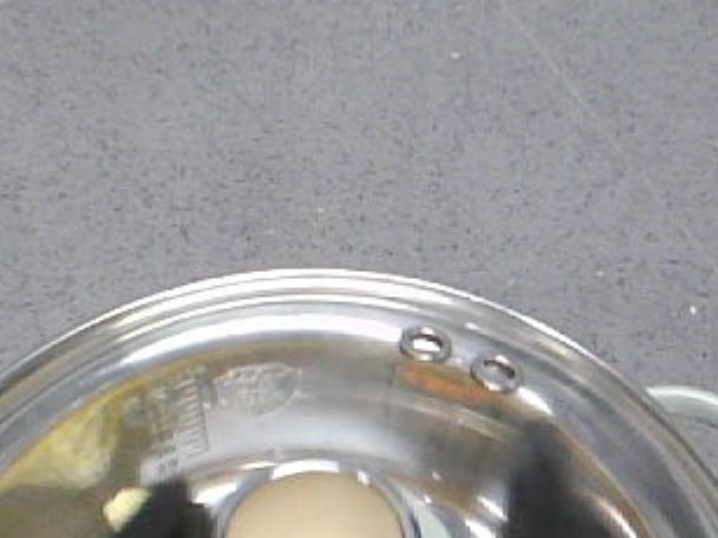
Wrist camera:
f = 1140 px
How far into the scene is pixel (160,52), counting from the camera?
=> 61.7 cm
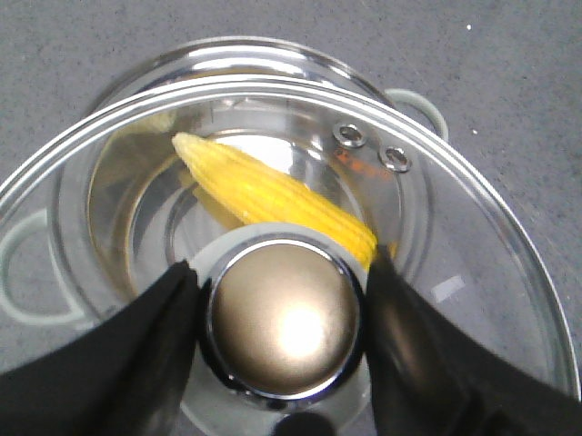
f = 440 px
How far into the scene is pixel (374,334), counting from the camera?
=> 10.8 cm
